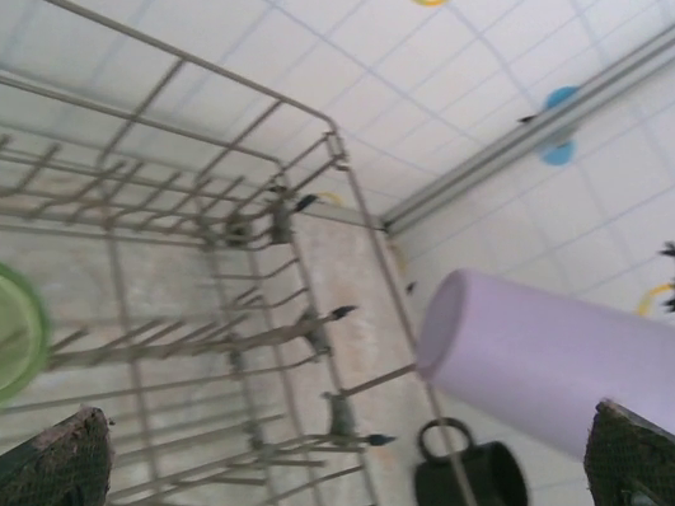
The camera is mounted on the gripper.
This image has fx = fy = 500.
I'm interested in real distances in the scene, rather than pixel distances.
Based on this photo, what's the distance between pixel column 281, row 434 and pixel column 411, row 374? 24.6 centimetres
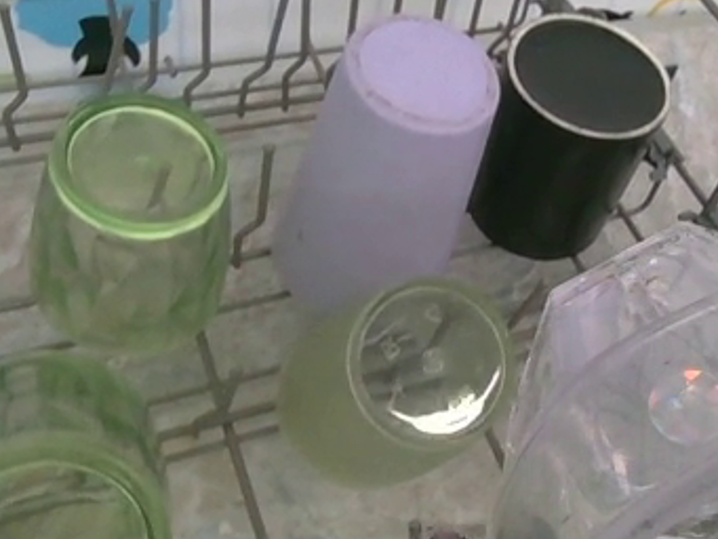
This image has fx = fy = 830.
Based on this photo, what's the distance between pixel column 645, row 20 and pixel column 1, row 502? 62.6 centimetres
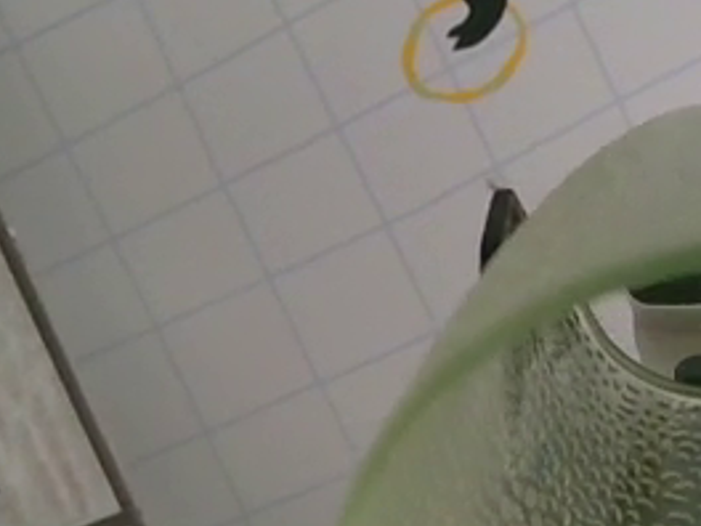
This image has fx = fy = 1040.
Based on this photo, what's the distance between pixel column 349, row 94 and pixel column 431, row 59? 5.7 centimetres
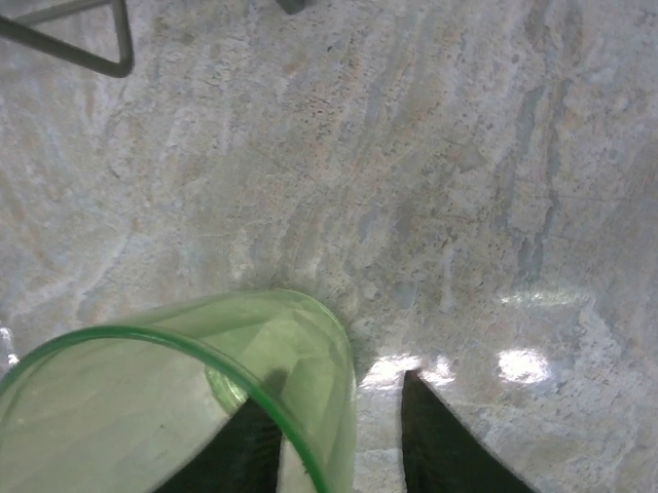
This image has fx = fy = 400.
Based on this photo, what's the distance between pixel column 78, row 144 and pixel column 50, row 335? 9.4 centimetres
